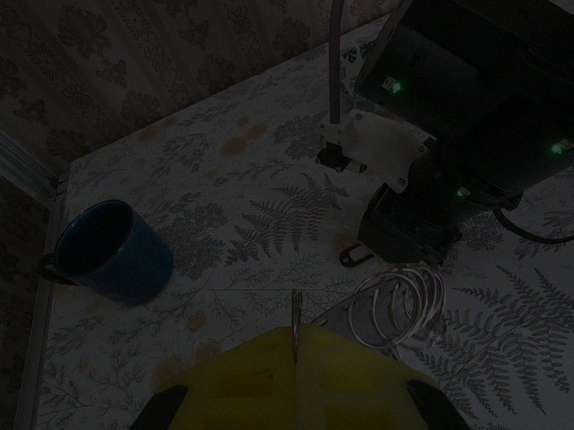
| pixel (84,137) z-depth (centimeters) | 59.6 |
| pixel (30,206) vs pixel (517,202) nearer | pixel (517,202) |
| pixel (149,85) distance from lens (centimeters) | 56.9 |
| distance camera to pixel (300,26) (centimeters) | 57.7 |
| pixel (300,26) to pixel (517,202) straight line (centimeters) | 48.5 |
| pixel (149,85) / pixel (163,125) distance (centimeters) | 6.7 |
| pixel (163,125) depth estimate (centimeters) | 58.6 |
